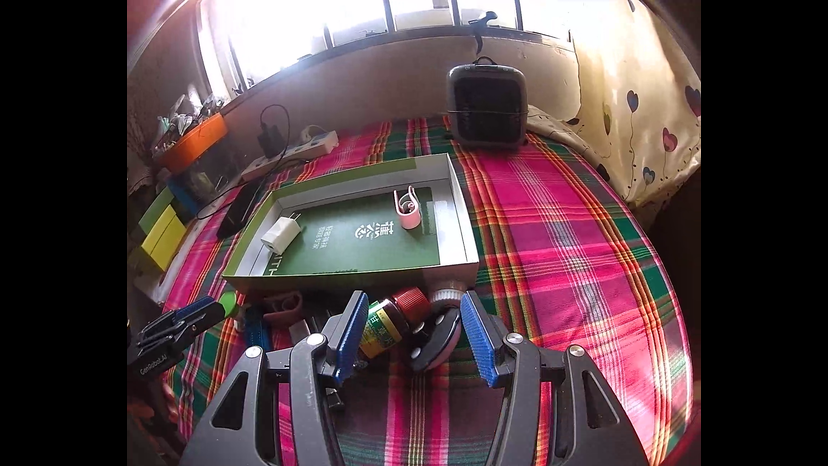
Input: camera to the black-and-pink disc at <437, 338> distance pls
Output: 12.1 centimeters
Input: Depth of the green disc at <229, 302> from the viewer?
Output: 14.8 centimeters
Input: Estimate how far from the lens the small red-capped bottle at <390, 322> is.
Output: 12.5 centimeters
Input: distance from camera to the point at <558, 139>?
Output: 31.3 centimeters
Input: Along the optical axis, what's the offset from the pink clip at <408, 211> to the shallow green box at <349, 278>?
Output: -6.8 centimeters
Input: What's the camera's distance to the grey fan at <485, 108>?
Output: 25.7 centimeters
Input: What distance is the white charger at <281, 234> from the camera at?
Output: 21.3 centimeters
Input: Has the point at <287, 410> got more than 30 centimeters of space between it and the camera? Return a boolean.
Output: false
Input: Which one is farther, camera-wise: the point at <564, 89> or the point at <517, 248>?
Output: the point at <564, 89>
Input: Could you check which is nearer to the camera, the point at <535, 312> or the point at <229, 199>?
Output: the point at <535, 312>
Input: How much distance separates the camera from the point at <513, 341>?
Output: 7.3 centimeters
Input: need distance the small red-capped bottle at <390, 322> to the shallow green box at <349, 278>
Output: 4.5 centimeters
